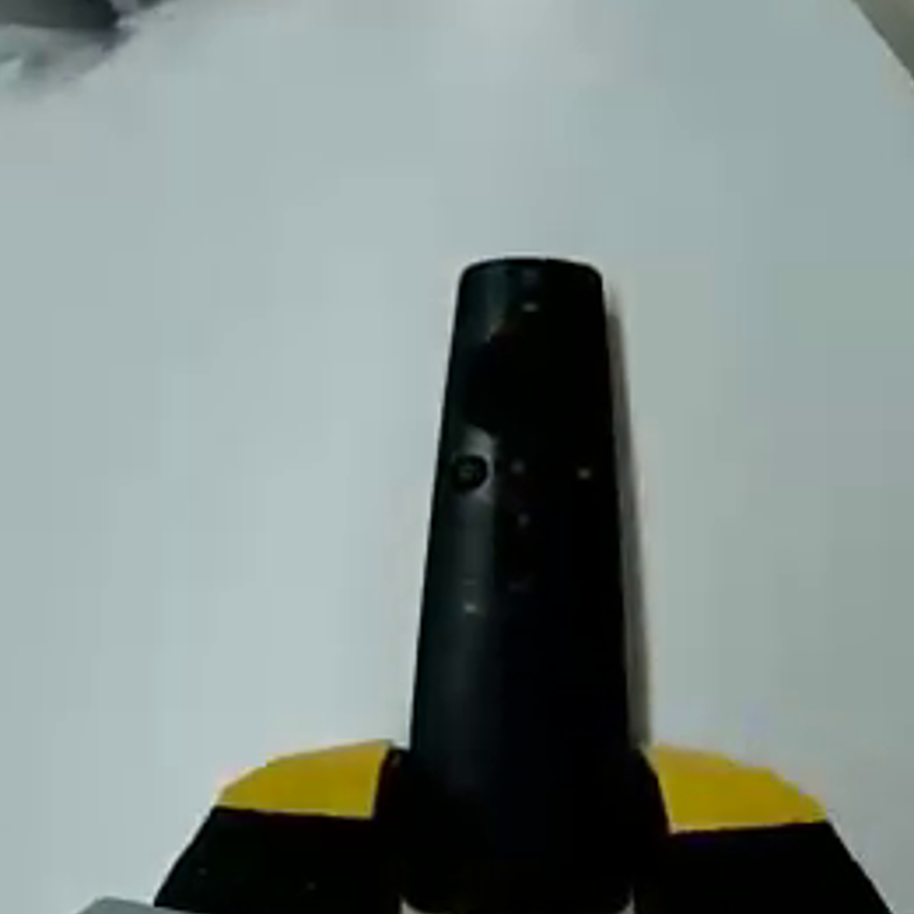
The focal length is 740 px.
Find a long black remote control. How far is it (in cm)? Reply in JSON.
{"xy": [516, 775], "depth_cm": 10.0}
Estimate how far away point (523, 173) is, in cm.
24.2
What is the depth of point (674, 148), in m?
0.250
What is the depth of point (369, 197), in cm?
23.8
